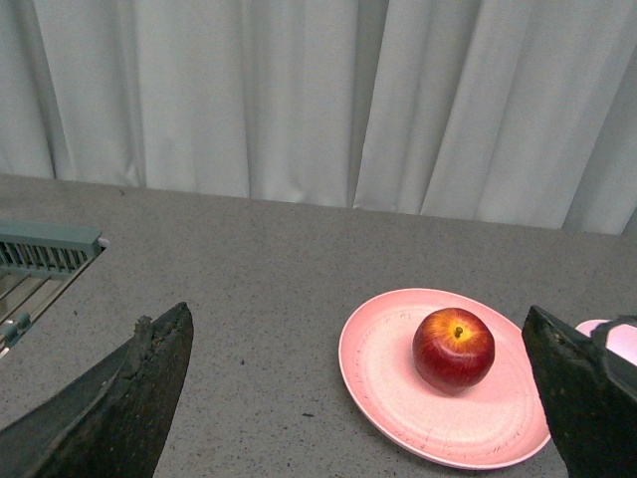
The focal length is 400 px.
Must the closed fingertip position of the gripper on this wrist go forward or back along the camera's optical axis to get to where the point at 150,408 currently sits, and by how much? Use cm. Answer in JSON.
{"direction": "back", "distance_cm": 2.3}

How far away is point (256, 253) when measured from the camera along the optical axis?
618 millimetres

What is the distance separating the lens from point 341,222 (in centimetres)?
71.5

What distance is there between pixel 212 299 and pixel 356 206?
34.6cm

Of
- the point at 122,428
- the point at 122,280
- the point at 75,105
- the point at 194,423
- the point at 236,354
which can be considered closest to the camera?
the point at 122,428

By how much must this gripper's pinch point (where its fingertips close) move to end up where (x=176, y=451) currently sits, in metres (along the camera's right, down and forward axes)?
(-0.136, 0.165, 0.249)

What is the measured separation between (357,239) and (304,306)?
0.192m

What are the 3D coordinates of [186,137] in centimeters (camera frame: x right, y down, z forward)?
(-23.9, -19.5, 72.0)

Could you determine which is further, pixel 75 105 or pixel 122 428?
pixel 75 105

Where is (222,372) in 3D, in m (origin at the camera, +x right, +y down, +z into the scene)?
(-0.103, 0.137, 0.425)

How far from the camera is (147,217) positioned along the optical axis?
693mm

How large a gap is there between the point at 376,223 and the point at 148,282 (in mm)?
391

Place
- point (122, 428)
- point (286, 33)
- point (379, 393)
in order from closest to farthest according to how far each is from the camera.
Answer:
point (122, 428) < point (379, 393) < point (286, 33)

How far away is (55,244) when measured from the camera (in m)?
0.618

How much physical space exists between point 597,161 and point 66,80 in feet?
3.053

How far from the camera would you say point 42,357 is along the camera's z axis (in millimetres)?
430

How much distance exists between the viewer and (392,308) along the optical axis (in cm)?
50.0

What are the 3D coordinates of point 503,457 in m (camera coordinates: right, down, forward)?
(0.165, 0.190, 0.351)

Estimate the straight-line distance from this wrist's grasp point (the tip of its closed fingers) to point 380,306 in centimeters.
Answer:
40.4

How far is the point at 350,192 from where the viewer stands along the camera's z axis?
75.7 centimetres

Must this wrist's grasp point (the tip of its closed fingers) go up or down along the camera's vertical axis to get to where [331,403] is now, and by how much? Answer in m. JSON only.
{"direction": "down", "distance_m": 0.142}

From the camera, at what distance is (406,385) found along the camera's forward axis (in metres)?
0.419

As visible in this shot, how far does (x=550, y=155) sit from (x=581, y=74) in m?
0.129

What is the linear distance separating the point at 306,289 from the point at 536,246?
0.424 meters

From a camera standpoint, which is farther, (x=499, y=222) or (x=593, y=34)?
(x=499, y=222)

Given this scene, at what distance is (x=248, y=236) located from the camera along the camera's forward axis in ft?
2.158

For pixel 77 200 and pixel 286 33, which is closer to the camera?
pixel 286 33
